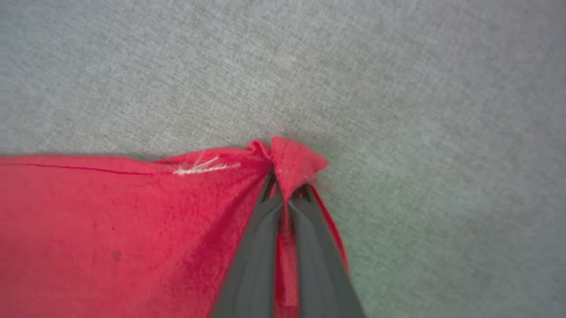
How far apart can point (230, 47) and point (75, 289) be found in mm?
137

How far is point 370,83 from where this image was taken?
92 mm

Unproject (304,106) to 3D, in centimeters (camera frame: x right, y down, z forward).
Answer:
(1.0, -2.2, 9.3)

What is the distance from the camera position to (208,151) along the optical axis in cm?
9.4

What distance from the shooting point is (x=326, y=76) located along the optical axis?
9.2cm

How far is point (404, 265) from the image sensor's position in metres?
0.102

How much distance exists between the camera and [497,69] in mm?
93

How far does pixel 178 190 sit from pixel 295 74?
7.2 centimetres

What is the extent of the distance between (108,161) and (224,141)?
2.12 inches

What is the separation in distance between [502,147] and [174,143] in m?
0.151

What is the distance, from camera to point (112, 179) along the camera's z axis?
9.5 centimetres

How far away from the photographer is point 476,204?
99mm

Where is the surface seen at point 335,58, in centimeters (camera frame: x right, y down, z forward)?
(2.3, -4.2, 9.1)

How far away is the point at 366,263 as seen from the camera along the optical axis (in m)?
0.102
